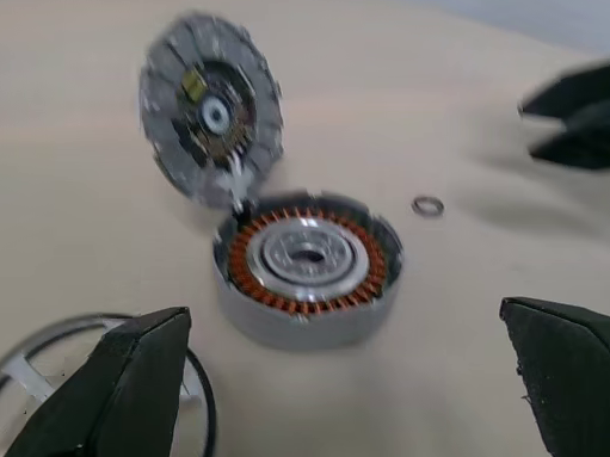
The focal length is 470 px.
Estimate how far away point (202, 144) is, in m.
0.222
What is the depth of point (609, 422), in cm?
7.1
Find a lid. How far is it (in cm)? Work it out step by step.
Pixel: (210, 93)
Edge pixels: (211, 16), (211, 207)
Span in the image = 207 − 16 = 191 px
True span ≈ 8.9 cm
Depth = focal length × true span / span in the image = 470 × 8.9 / 191 = 21.9 cm
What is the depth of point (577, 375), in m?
0.079
